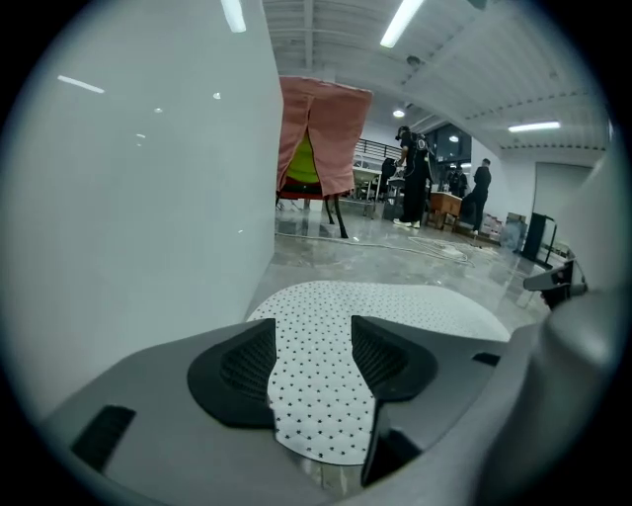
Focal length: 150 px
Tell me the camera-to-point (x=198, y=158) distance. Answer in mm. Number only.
104

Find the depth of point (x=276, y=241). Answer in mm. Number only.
722

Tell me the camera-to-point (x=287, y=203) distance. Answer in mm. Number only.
2098

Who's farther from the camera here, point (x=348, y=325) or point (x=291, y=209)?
point (x=291, y=209)

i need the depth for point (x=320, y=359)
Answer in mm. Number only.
194

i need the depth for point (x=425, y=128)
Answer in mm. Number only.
4950

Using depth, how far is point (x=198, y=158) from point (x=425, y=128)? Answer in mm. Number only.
9237

